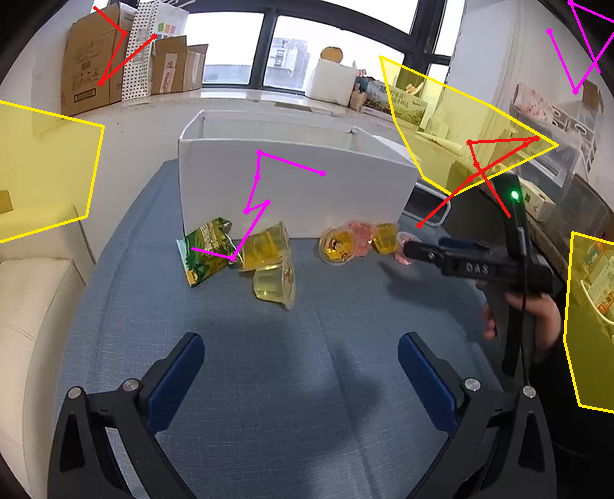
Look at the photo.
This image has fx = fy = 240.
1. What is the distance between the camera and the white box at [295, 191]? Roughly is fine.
roughly 24 cm
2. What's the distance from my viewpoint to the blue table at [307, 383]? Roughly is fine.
roughly 17 cm
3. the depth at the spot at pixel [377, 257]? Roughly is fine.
roughly 30 cm
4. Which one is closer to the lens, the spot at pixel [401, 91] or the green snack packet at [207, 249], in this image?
the green snack packet at [207, 249]
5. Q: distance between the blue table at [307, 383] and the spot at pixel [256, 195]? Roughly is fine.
roughly 18 cm
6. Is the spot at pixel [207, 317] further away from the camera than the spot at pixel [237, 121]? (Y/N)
N
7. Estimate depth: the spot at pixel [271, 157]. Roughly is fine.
roughly 21 cm
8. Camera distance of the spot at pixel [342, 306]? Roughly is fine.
roughly 23 cm
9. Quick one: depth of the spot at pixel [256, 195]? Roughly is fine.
roughly 23 cm
